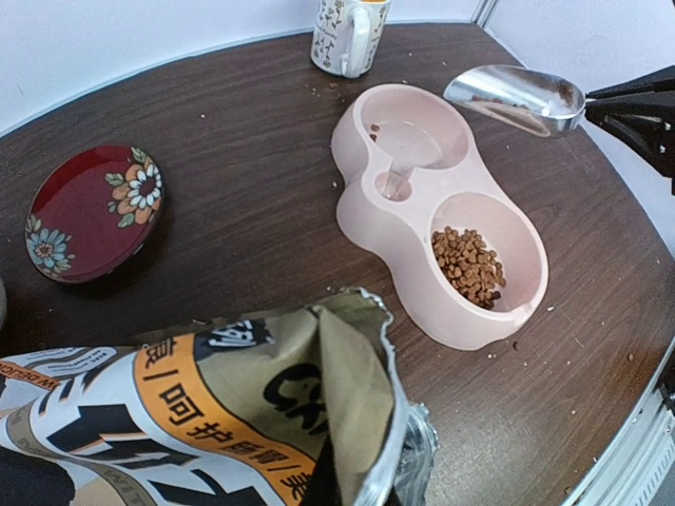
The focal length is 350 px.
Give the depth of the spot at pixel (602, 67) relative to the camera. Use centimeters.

~47.9 cm

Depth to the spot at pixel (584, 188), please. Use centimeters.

~45.6 cm

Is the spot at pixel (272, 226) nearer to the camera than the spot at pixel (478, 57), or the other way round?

the spot at pixel (272, 226)

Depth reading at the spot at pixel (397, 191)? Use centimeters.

~32.0 cm

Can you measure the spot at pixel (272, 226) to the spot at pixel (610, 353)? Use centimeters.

~41.9 cm

